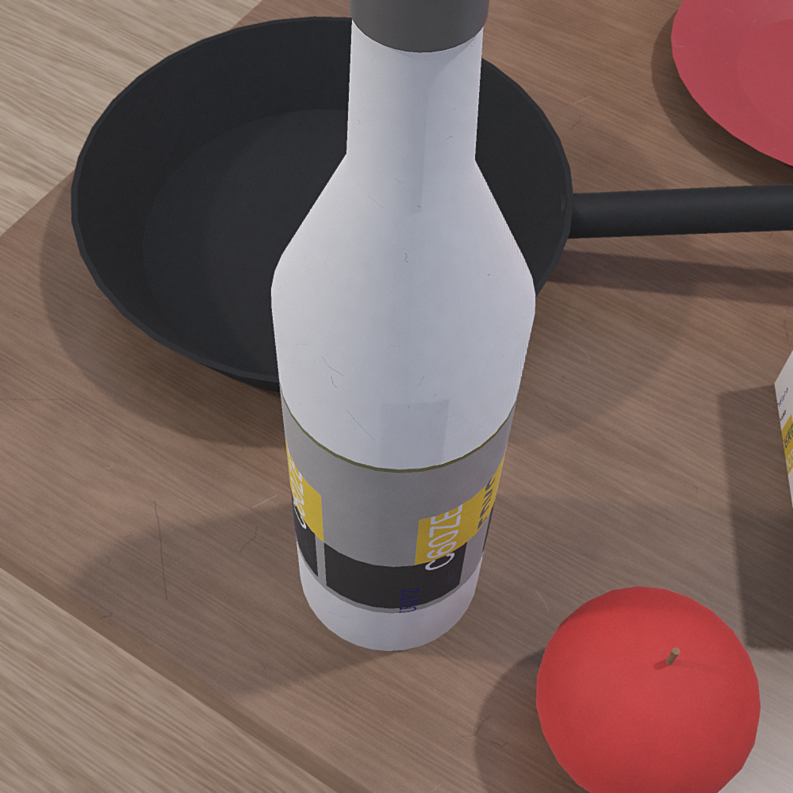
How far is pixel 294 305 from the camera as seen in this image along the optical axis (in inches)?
11.99

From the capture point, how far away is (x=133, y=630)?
0.46 meters

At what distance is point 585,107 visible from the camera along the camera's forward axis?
63.6 centimetres

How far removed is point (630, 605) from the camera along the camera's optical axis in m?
0.40

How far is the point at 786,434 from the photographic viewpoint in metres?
0.51

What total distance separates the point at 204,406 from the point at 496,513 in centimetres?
14.4

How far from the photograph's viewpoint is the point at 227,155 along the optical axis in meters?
0.60

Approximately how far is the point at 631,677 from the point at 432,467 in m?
0.11

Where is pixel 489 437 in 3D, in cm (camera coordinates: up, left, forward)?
(-1.2, -2.8, 33.8)

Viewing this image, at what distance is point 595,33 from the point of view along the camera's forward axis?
67.1 cm

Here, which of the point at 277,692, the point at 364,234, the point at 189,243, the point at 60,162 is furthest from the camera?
the point at 60,162

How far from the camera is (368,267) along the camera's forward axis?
0.28 meters

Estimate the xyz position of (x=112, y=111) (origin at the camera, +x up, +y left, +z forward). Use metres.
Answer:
(0.143, 0.142, 0.561)

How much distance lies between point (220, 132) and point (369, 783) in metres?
0.35

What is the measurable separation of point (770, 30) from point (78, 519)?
0.49m

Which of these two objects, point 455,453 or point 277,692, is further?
point 277,692

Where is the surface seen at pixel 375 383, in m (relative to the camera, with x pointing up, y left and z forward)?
(0.003, 0.006, 0.299)

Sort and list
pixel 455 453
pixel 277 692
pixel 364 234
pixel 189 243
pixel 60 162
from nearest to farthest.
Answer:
pixel 364 234
pixel 455 453
pixel 277 692
pixel 189 243
pixel 60 162

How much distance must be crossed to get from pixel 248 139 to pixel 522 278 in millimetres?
337

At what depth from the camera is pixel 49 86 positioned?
1.87 metres

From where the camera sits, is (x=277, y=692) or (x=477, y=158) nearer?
(x=277, y=692)

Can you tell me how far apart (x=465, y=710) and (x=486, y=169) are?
290mm

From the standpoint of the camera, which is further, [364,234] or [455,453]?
[455,453]
